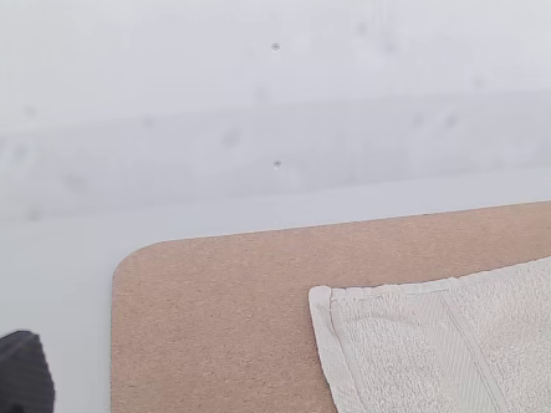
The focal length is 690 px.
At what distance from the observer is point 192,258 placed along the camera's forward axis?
1.479 ft

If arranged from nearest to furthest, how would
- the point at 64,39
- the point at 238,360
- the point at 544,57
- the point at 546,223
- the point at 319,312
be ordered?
the point at 238,360 < the point at 319,312 < the point at 546,223 < the point at 64,39 < the point at 544,57

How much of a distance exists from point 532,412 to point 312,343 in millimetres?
131

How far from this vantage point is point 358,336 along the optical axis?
1.272 ft

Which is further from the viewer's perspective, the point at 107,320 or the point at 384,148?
the point at 384,148

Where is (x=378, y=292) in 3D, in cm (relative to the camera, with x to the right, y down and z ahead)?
(6.3, 5.3, 41.7)

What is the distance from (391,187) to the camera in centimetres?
51.9

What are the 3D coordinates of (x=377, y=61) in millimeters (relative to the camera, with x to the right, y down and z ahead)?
(112, -162, 749)

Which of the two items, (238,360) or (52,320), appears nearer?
(238,360)

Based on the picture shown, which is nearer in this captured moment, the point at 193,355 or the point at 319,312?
the point at 193,355

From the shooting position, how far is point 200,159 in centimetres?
79.2

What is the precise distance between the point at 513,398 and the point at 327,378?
10.3cm

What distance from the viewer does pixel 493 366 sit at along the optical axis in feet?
1.19

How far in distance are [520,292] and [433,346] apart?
0.08 metres

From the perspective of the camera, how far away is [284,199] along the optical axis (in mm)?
508

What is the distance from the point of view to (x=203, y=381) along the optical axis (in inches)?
14.31

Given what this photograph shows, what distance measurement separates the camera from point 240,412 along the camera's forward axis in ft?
1.14

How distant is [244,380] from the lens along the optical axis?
36.4 cm

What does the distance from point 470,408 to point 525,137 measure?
1.901ft

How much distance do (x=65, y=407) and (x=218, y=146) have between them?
473 millimetres

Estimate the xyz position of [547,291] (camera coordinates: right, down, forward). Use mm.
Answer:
(174, 55, 411)

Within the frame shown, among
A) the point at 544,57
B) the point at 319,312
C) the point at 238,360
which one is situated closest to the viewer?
the point at 238,360

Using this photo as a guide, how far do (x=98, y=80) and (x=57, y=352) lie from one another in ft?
1.32
